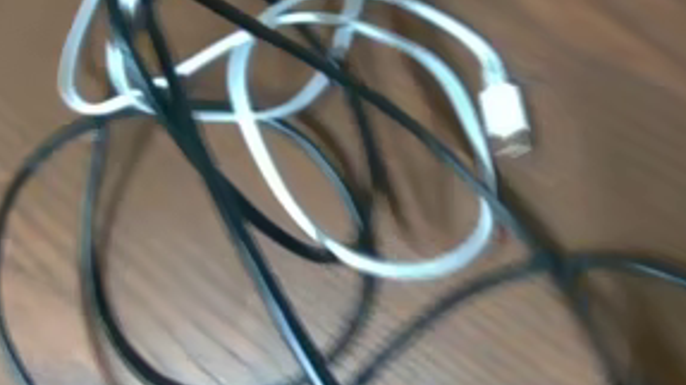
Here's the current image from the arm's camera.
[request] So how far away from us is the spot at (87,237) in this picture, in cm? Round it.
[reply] About 30 centimeters.
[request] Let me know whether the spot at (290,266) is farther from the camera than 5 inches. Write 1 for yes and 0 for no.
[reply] 1
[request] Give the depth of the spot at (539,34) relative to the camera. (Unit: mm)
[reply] About 278 millimeters.
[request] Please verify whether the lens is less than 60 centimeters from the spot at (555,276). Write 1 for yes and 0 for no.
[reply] 1
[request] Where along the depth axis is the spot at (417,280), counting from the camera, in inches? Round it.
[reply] About 10 inches.
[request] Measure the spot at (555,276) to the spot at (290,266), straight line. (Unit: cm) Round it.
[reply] About 9 centimeters.
